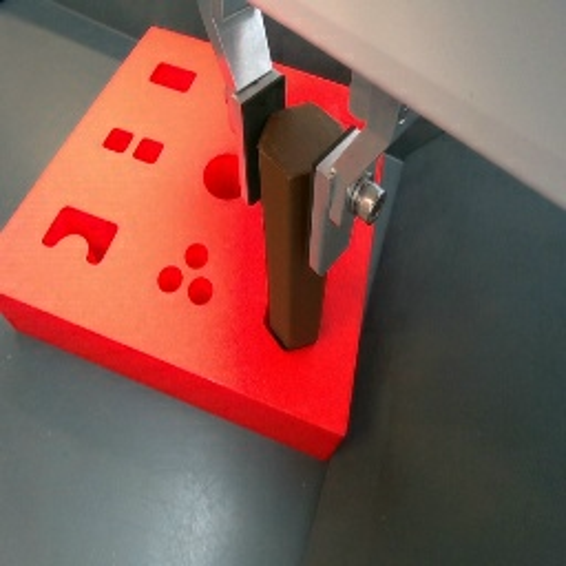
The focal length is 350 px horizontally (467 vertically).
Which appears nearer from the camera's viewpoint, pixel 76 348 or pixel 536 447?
pixel 536 447

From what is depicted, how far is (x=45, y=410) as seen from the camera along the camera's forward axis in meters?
0.226

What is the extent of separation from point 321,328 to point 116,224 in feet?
0.479

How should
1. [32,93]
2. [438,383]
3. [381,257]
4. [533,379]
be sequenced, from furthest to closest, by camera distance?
1. [32,93]
2. [381,257]
3. [438,383]
4. [533,379]

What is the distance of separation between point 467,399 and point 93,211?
0.246 metres

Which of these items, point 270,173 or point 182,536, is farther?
point 182,536

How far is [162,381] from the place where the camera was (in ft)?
0.717

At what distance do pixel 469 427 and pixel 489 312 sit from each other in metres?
0.055

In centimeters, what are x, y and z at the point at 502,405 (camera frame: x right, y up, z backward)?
(11.1, -4.5, -16.7)

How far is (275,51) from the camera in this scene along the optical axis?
345 mm

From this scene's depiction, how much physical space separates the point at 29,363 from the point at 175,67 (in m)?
0.217

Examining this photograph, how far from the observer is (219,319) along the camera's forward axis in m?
0.204

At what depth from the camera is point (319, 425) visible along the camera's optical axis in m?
0.187

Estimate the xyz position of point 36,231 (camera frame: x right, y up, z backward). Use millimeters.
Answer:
(-157, 25, -223)

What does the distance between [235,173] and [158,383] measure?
13.6 centimetres

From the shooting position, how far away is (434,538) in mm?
157

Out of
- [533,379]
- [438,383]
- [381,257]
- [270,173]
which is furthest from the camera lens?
[381,257]

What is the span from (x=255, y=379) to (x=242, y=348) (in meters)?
0.016

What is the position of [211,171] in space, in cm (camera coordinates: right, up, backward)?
(-5.1, 6.5, -26.7)

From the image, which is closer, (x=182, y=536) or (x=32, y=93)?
(x=182, y=536)

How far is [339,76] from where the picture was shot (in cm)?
33.2

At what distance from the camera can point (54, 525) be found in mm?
200

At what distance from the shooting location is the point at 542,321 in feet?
0.574
